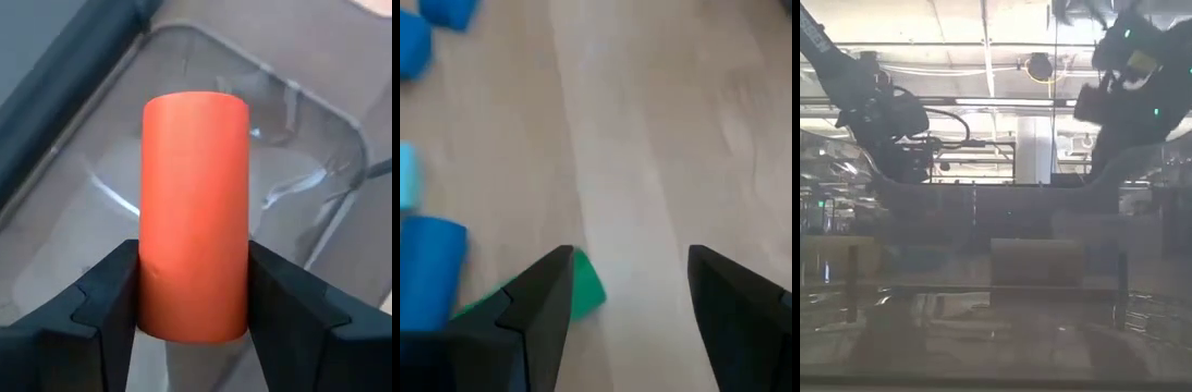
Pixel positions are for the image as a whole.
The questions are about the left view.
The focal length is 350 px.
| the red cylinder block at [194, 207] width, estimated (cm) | 2.8 |
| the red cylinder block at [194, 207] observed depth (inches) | 3.4 |
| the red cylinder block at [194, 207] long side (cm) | 6.2 |
